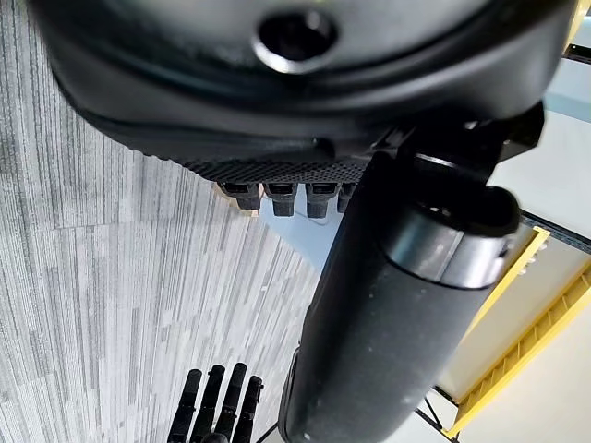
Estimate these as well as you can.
Distance (point (x=343, y=371), point (x=348, y=389)) (inches):
0.2
Distance (point (x=135, y=232), point (x=17, y=67)) (inches):
15.0
Distance (point (x=329, y=368), point (x=253, y=408)) (inches):
11.7
